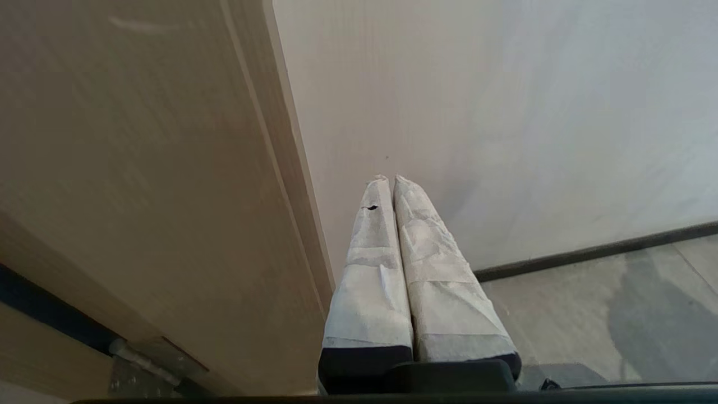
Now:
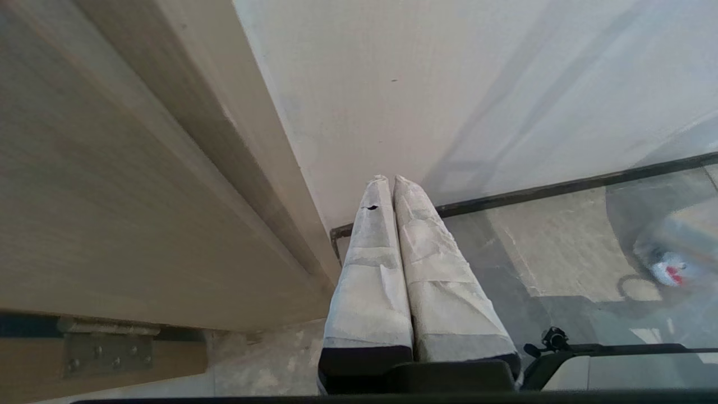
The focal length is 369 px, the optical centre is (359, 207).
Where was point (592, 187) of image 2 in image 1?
[573, 262]
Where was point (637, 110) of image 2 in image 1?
[587, 185]
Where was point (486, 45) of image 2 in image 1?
[451, 130]
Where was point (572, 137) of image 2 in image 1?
[539, 209]
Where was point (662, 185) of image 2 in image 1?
[638, 259]
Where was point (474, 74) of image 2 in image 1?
[446, 151]
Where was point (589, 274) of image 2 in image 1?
[583, 342]
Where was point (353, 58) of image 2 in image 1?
[357, 138]
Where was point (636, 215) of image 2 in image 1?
[619, 286]
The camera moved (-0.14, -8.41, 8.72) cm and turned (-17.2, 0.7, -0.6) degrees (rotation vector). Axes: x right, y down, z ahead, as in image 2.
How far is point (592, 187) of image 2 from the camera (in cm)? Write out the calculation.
Match in image 1: (573, 262)
Lens distortion: small
Corrected for the turn = (573, 262) rotated by (17.2, -0.7, 0.6) degrees = (567, 153)
Shift in y = 153 - 187 = -34 px
Pixels from centre = 153 - 207 = -54 px
Depth = (focal length * move down - pixels from centre * move ahead) / shift = (369 * (-8.41) - (-54) * 8.72) / (-34) = (-3103.29 - (-470.88)) / (-34) = -2632.41 / (-34) = 77.4 cm
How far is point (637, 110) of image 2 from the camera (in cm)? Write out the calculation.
Match in image 1: (587, 185)
Lens distortion: small
Corrected for the turn = (587, 185) rotated by (17.2, -0.7, 0.6) degrees = (596, 71)
Shift in x = 596 - 637 = -41 px
Pixels from centre = 596 - 359 = 237 px
Depth = (focal length * move right - pixels from centre * move ahead) / shift = (369 * (-0.14) - 237 * 8.72) / (-41) = (-51.66 - 2066.64) / (-41) = -2118.3 / (-41) = 51.7 cm
